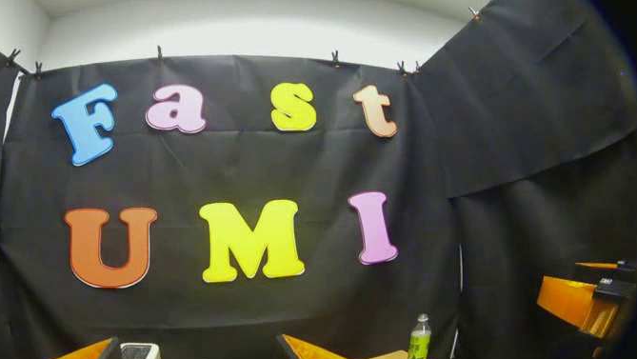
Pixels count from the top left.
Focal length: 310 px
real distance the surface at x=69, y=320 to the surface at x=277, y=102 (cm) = 119.0
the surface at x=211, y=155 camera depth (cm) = 102.6
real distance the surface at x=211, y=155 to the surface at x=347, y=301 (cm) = 75.4
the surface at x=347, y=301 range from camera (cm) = 98.7
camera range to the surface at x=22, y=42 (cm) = 104.3
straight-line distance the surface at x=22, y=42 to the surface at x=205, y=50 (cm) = 128.9
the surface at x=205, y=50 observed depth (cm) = 127.0
